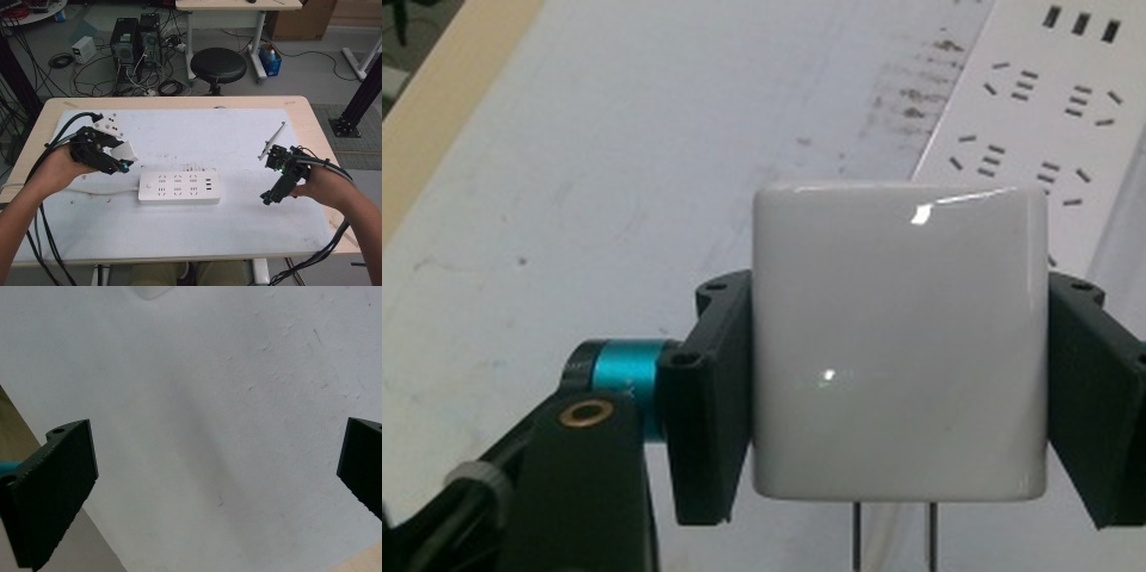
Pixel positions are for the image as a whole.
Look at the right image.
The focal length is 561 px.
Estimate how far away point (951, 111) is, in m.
0.261
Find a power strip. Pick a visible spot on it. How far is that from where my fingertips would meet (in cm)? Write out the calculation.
Where the fingertips would meet: at (889, 345), depth ≈ 11.4 cm
Power strip: at (1054, 98), depth ≈ 25.4 cm
Forward = object depth − fingertip depth = 25.4 − 11.4 = 14.0 cm
Right of the fingertips ≈ 8.7 cm
Down from the fingertips ≈ -10.4 cm
Total distance = √(forward² + right² + down²) = √(14.0² + 8.7² + (-10.4)²) = 19.5 cm
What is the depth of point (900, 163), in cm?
29.0
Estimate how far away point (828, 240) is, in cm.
7.9
